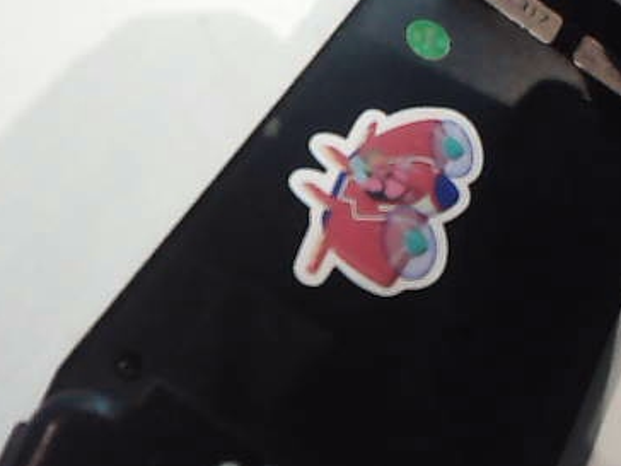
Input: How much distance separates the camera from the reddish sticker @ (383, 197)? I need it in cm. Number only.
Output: 15.4
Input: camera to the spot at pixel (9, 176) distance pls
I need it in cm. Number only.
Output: 16.0
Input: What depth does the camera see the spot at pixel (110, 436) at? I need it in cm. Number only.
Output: 12.0
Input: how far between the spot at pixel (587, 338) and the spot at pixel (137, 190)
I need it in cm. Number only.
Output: 9.8
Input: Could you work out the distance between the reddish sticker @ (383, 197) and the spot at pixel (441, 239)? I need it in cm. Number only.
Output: 1.4
